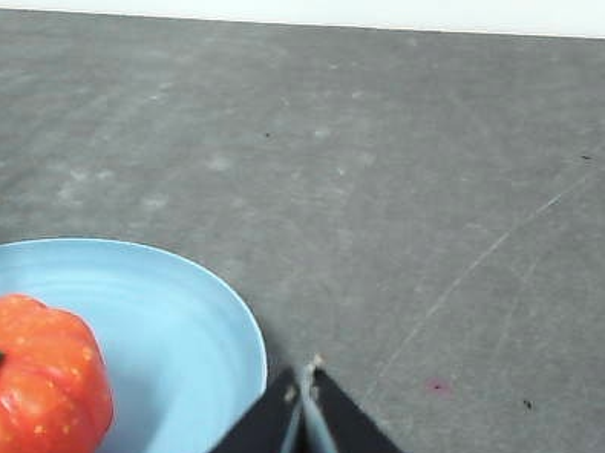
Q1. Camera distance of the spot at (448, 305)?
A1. I'd estimate 34.0 cm.

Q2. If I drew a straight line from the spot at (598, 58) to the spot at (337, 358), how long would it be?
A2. Looks like 48.1 cm.

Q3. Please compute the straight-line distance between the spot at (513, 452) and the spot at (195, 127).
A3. I'd say 34.4 cm.

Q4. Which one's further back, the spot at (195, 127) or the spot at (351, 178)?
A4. The spot at (195, 127).

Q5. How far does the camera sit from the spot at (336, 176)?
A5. About 45.5 cm.

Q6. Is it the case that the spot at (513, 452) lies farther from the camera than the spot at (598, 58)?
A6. No

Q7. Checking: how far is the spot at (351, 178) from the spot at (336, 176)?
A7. Close to 1.0 cm.

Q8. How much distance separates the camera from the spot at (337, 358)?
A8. The spot at (337, 358) sits about 30.8 cm away.

